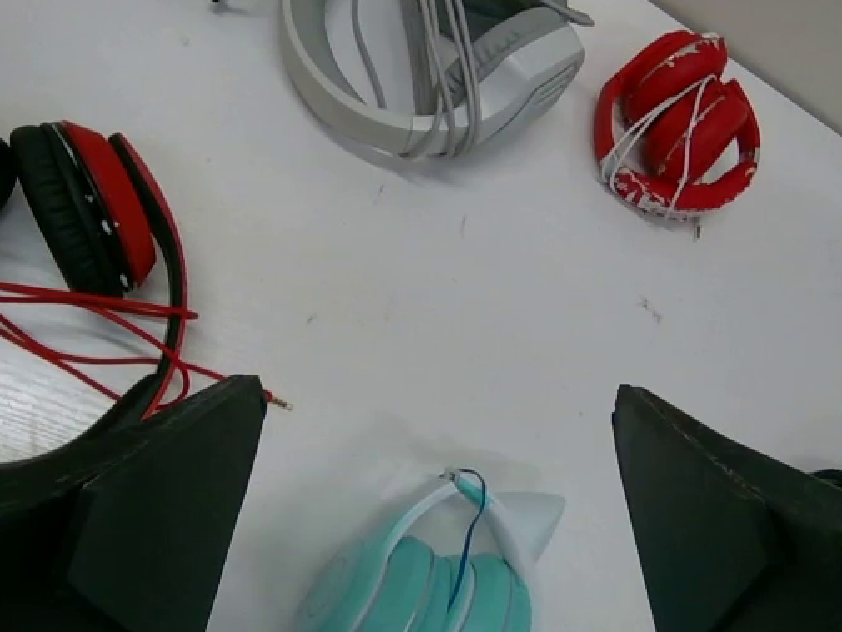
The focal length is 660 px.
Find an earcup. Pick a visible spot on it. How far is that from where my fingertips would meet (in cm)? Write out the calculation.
Where the fingertips would meet: at (433, 394), depth ~ 14.9 cm
Earcup: at (54, 190), depth ~ 29.2 cm
Ahead = object depth - fingertip depth = 29.2 - 14.9 = 14.3 cm
Right of the fingertips ~ -17.7 cm
Down from the fingertips ~ -7.5 cm
Distance = sqrt(ahead**2 + right**2 + down**2) = sqrt(14.3**2 + (-17.7)**2 + (-7.5)**2) = 24.0 cm
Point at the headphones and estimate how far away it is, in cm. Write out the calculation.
Position in the image: (672, 97)
Edge pixels: (640, 54), (706, 211)
Apparent size = sqrt((706 - 640)**2 + (211 - 54)**2) = 170 px
Physical size ~ 13.7 cm
Distance = focal length * physical size / apparent size = 660 * 13.7 / 170 = 53.2 cm
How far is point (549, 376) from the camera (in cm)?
47.4
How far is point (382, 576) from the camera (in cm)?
32.1
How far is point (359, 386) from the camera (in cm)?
40.9
